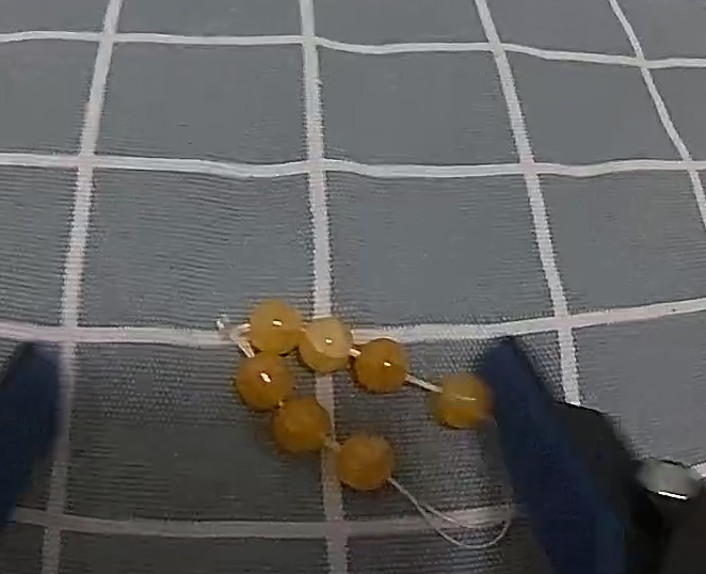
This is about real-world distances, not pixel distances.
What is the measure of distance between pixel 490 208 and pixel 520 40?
5.7 cm

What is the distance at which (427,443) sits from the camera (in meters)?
0.115

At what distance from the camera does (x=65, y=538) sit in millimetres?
98

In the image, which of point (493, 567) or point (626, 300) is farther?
point (626, 300)

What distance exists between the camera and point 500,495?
113 mm

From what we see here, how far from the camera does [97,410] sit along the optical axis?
0.108 m

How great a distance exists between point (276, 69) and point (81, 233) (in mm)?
59

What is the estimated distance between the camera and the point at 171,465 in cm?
10.7

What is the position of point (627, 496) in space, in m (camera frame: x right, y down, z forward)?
(0.037, 0.029, 0.080)

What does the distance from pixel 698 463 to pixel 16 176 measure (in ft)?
0.504

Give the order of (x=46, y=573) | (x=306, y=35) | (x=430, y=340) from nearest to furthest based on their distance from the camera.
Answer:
1. (x=46, y=573)
2. (x=430, y=340)
3. (x=306, y=35)

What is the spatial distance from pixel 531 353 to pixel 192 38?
0.104m

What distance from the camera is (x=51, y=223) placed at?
11.9 cm

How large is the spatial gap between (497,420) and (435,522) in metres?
0.020

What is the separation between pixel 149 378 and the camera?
0.112 meters

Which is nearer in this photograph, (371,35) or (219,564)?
(219,564)

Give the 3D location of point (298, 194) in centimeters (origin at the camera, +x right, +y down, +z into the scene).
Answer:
(-1.1, -1.9, 13.2)

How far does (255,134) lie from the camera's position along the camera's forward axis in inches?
5.35

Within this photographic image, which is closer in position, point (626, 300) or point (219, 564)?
point (219, 564)

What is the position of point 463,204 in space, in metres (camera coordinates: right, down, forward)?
(0.023, -0.017, 0.137)

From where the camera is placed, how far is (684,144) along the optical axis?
15.7 cm

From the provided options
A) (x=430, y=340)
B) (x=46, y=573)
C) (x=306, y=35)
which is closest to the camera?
(x=46, y=573)

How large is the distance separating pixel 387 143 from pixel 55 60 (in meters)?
0.080
